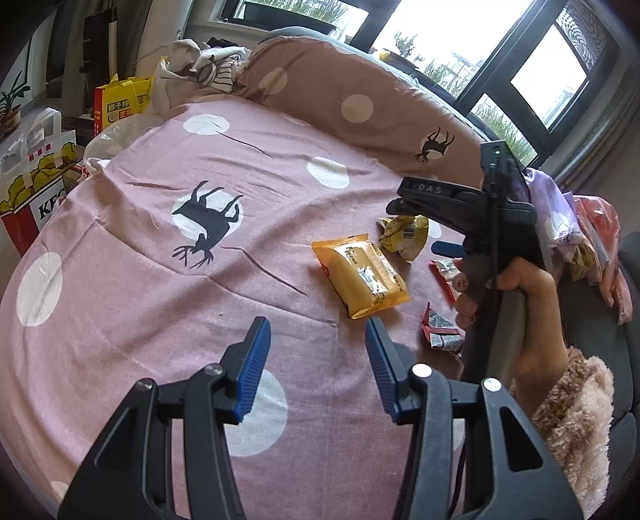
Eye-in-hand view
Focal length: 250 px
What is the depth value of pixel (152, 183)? around 19.9 cm
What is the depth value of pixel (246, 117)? around 34.5 cm
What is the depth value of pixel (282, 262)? around 22.3 cm
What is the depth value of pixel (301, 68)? around 39.2 cm
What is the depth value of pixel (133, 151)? around 21.0 cm
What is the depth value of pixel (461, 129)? around 46.3 cm
